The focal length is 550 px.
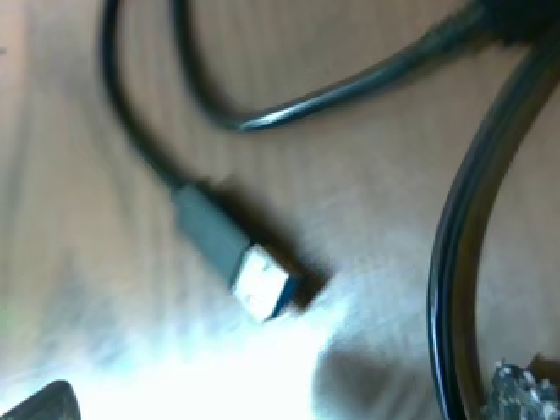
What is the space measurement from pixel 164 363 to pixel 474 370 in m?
0.08

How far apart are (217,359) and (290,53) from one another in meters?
0.08

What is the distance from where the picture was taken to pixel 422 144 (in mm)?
112

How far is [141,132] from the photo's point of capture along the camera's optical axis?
16.2cm

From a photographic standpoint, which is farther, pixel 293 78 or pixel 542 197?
pixel 293 78

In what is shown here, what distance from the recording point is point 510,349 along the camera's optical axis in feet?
0.32

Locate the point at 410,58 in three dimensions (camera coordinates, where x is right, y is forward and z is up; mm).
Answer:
(27, 113, 31)

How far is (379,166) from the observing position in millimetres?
116

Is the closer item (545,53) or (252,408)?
(545,53)

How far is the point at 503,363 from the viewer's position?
0.316ft

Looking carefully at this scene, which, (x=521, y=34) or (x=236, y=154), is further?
(x=236, y=154)

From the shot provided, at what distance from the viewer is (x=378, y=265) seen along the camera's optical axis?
113mm

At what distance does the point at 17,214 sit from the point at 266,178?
4.33 inches

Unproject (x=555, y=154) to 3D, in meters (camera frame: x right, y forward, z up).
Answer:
(0.048, 0.097, 0.010)

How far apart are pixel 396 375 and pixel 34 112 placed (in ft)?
0.52

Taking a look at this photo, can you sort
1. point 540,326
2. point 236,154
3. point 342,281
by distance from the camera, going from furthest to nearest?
point 236,154, point 342,281, point 540,326

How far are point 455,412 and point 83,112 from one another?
5.67 inches

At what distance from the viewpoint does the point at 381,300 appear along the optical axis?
0.11m

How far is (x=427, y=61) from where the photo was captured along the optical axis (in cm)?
11.3

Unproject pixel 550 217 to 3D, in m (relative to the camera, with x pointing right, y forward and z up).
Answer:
(0.047, 0.096, -0.001)

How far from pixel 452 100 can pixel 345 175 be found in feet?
0.09

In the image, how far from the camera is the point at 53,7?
0.20m

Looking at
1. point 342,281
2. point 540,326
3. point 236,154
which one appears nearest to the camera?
point 540,326
